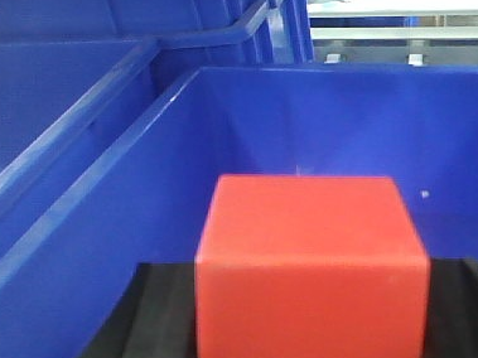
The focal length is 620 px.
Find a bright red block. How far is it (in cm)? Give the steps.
Pixel: (313, 262)
Edges: (197, 311), (424, 311)
Size in pixels = 424 - 197 = 227 px
True size: about 3.4 cm
Depth = focal length * true size / size in pixels = 620 * 3.4 / 227 = 9.3 cm
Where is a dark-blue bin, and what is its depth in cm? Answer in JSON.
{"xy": [468, 139], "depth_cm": 63.1}
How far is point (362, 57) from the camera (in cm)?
110.5
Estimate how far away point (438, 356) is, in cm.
9.2
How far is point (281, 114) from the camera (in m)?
0.66
